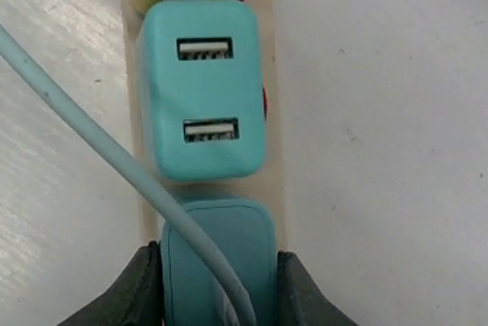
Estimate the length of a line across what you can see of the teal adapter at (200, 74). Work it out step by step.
True span: about 3.9 cm
Edge pixels: (196, 1), (206, 180)
Span in pixels = sqrt((206 - 196)^2 + (180 - 1)^2) = 179 px
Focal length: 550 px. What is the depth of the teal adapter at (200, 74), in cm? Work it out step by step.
Distance from the camera = focal length * true span / span in pixels = 550 * 3.9 / 179 = 12.0 cm
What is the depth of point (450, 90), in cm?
21.0
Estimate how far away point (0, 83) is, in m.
0.18
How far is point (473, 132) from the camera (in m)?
0.21
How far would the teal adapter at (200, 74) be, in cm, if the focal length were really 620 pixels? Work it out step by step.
Distance from the camera = focal length * true span / span in pixels = 620 * 3.9 / 179 = 13.5 cm
